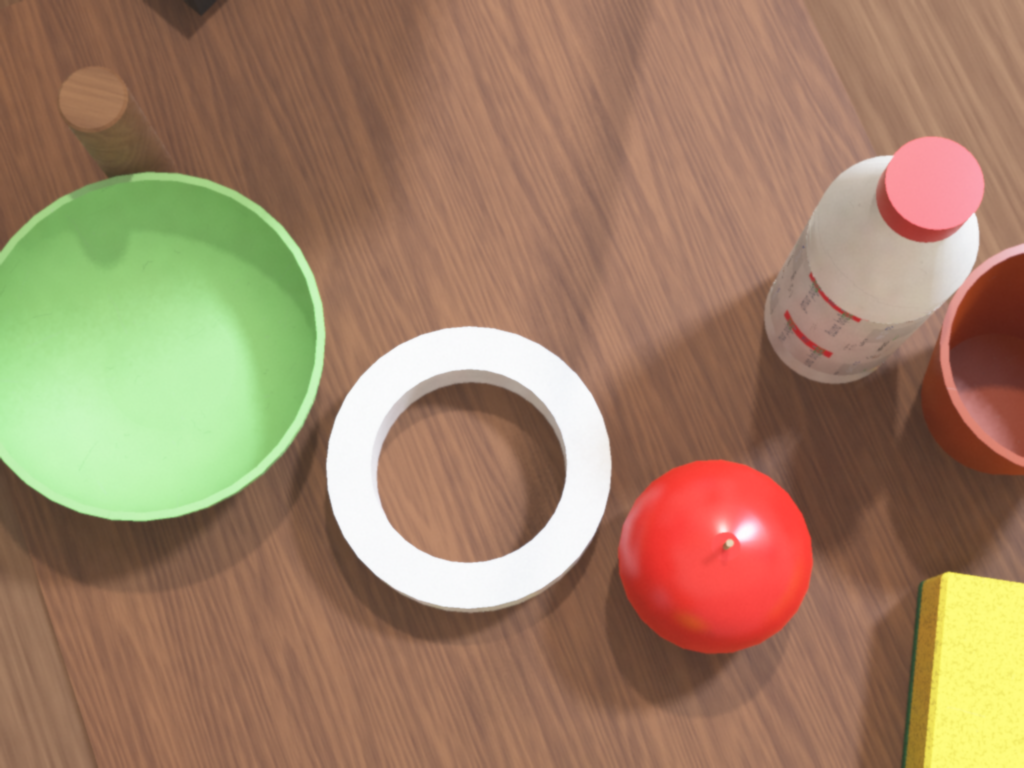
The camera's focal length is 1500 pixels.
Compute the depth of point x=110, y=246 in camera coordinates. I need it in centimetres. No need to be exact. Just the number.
60
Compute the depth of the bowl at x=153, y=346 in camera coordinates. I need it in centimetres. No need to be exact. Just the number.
61
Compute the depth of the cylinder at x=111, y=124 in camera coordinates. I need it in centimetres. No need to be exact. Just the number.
55
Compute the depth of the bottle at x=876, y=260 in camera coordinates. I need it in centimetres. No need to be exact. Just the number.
48
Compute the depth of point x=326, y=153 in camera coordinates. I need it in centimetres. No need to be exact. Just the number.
63
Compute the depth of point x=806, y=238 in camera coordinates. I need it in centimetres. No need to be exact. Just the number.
52
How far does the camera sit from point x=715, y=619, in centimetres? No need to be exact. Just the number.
53
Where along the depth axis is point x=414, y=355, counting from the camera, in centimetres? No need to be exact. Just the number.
59
